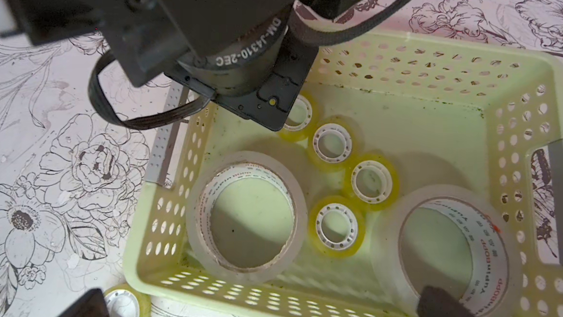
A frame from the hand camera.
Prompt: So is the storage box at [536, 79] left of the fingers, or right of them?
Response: Right

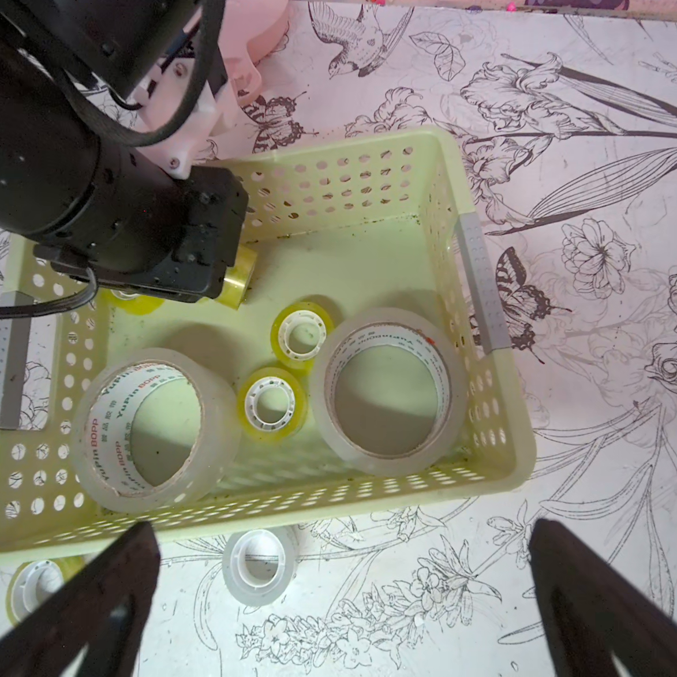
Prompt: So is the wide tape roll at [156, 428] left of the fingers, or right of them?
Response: Left

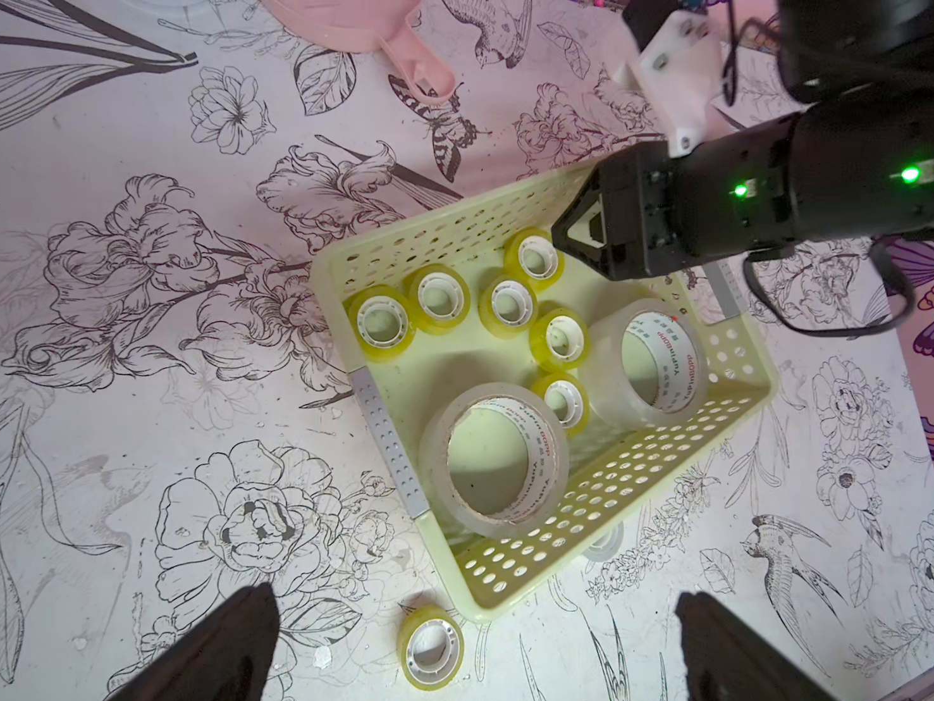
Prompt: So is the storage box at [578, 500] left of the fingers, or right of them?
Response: Right

